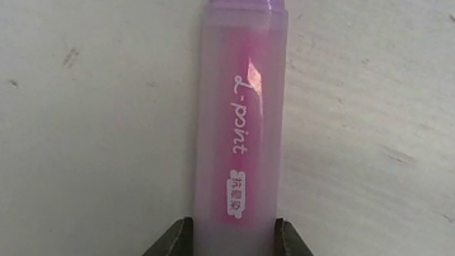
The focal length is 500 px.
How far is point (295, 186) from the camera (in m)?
0.150
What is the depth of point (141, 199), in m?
0.150
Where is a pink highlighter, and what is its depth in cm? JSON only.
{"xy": [245, 13], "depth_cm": 13.4}
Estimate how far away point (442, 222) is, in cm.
15.0
